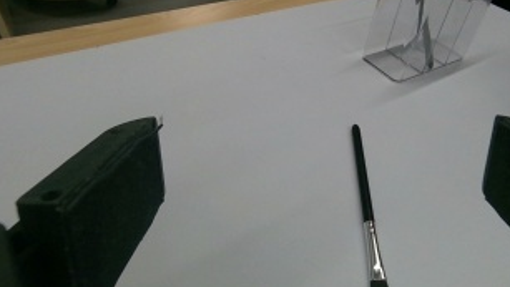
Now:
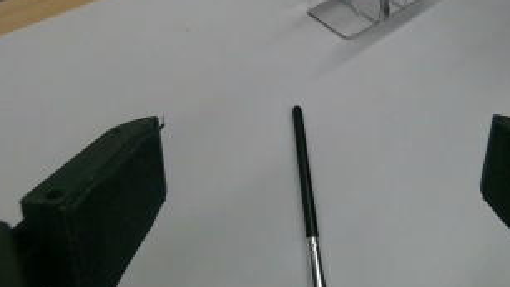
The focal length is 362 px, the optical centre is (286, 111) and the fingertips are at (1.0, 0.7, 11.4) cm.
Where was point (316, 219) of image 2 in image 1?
[372, 209]
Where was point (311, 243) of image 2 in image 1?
[368, 225]
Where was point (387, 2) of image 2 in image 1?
[432, 58]
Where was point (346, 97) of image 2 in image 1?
[396, 125]
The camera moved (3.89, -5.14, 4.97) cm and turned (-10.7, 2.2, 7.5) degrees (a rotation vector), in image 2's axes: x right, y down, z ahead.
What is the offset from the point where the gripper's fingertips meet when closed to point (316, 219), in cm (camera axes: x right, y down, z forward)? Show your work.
In image 1: (372, 209)
Lens distortion: small
Corrected for the turn = (372, 209) rotated by (10.7, -2.2, -7.5) degrees = (362, 128)
Parallax in y = 128 - 219 = -91 px
Pixels from centre = 128 - 111 = 17 px
Depth = (focal length * move down - pixels from centre * move ahead) / parallax = (362 * (-5.14) - 17 * 4.97) / (-91) = (-1860.68 - 84.49) / (-91) = -1945.17 / (-91) = 21.4 cm
Right of the camera = (x - centre x) * depth / focal length = (316 - 286) * 21.4 / 362 = 1.8 cm
Down from the camera = (y - centre y) * depth / focal length = (219 - 111) * 21.4 / 362 = 6.4 cm
Offset = (right, down, depth) - fingertips = (1.8, 6.4, 21.4) - (1.0, 0.7, 11.4) = (0.8, 5.7, 10.0) cm
Would the fingertips close on that exact spot? no
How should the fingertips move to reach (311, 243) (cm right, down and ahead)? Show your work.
In image 1: (368, 225)
Lens distortion: small
Corrected for the turn = (368, 225) rotated by (10.7, -2.2, -7.5) degrees = (360, 143)
Parallax in y = 143 - 243 = -100 px
Pixels from centre = 143 - 111 = 32 px
Depth = (focal length * move down - pixels from centre * move ahead) / parallax = (362 * (-5.14) - 32 * 4.97) / (-100) = (-1860.68 - 159.04) / (-100) = -2019.72 / (-100) = 20.2 cm
Right of the camera = (x - centre x) * depth / focal length = (311 - 286) * 20.2 / 362 = 1.4 cm
Down from the camera = (y - centre y) * depth / focal length = (243 - 111) * 20.2 / 362 = 7.4 cm
Offset = (right, down, depth) - fingertips = (1.4, 7.4, 20.2) - (1.0, 0.7, 11.4) = (0.4, 6.7, 8.8) cm
Would the fingertips close on that exact spot? no
